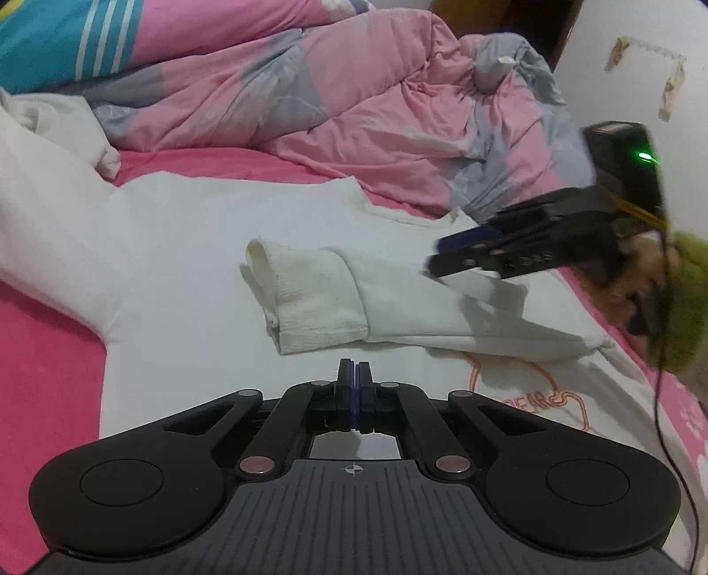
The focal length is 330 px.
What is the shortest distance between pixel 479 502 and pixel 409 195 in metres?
0.432

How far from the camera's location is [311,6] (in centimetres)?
40.8

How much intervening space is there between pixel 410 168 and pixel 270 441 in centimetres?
42.8

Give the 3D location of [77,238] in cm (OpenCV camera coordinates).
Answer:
(-16.0, -2.9, 14.1)

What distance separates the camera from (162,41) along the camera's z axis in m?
0.279

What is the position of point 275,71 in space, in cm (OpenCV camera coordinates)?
(-10.4, -28.6, 36.3)

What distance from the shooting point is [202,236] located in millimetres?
212

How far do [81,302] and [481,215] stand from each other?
49.6 cm

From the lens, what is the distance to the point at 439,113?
0.492m

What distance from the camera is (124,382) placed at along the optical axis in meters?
0.116

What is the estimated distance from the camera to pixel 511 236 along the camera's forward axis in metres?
0.213

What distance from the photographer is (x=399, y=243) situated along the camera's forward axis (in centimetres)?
30.7

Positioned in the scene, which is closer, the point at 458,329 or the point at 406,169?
the point at 458,329

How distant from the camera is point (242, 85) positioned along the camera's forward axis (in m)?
0.347

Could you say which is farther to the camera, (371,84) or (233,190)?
(371,84)

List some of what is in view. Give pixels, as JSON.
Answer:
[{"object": "hot-pink bedsheet", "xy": [40, 350]}]

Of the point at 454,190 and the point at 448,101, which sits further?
the point at 448,101

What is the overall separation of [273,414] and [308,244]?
17.8cm
